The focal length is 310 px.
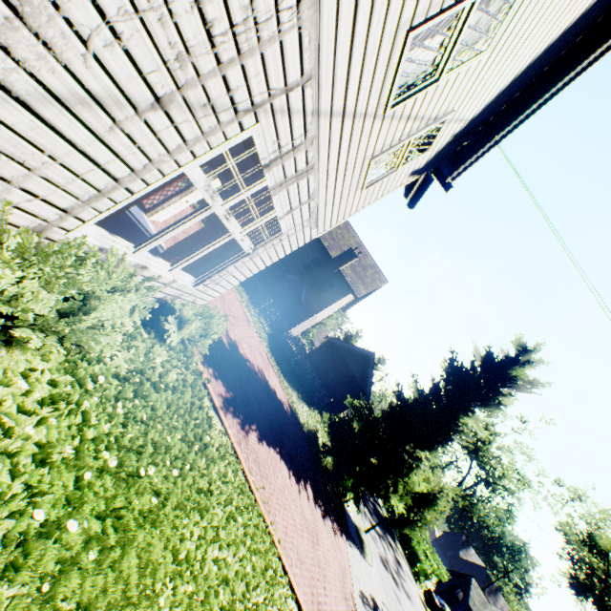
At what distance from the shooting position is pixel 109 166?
2422 mm

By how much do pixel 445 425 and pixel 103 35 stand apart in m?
18.4

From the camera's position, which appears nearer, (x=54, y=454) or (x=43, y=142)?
(x=43, y=142)

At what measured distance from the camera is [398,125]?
4.38 meters

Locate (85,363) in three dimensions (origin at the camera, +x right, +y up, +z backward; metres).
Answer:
(-2.38, -0.62, -3.30)

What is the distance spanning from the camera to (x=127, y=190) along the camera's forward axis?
274 centimetres

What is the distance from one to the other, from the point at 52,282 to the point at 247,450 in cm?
661

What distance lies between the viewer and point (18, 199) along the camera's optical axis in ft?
7.39

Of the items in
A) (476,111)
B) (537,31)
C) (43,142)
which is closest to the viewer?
(43,142)

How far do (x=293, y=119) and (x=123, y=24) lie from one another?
169 centimetres

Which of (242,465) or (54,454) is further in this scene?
(242,465)

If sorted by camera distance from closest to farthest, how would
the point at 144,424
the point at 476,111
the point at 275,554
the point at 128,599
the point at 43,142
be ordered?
1. the point at 43,142
2. the point at 128,599
3. the point at 144,424
4. the point at 476,111
5. the point at 275,554

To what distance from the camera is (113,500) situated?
2.71 meters

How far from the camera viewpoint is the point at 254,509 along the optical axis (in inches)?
256

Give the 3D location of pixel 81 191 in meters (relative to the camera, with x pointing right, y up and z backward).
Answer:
(-1.82, 0.93, -2.49)

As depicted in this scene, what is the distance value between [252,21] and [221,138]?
94cm

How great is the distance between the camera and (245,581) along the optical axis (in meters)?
5.03

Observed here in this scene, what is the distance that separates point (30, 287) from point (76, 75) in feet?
5.08

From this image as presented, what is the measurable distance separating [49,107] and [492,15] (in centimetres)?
473

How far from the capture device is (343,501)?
61.4 ft

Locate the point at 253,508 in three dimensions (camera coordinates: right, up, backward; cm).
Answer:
(-110, -430, -647)

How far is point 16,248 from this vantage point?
7.38 ft

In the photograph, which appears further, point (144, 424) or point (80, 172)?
point (144, 424)
